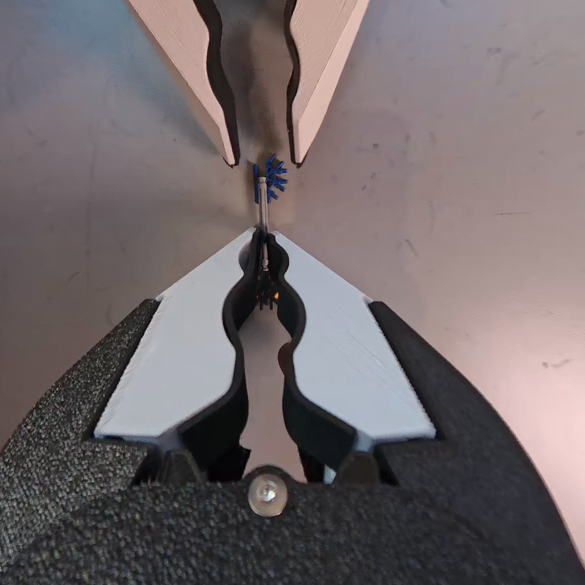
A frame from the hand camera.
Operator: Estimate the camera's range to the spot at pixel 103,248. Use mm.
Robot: 156 mm
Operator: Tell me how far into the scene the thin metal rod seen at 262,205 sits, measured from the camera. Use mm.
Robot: 150 mm
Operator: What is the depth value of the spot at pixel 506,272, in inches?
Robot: 6.4 in
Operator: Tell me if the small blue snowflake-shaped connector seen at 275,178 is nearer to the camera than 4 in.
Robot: nope
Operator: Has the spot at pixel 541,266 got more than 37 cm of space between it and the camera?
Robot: nope
